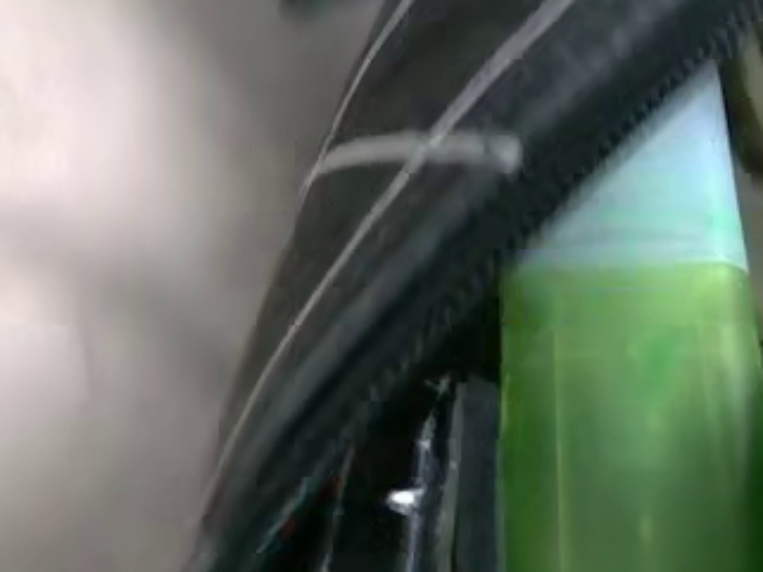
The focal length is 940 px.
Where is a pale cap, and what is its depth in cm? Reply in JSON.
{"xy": [638, 428], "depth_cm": 8.2}
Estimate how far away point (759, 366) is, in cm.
8.6
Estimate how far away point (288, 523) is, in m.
0.067
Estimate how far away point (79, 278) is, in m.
0.145
